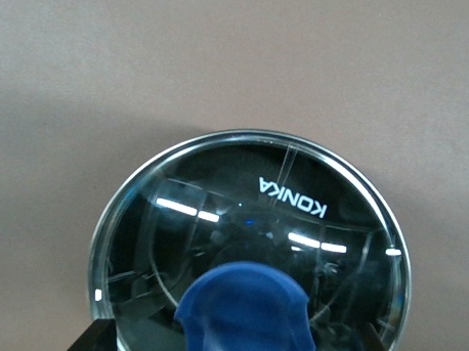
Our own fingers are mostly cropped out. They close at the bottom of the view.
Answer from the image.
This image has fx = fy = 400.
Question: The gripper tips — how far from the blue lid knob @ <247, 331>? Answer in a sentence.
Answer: The distance from the fingertips to the blue lid knob @ <247, 331> is 0.8 cm.

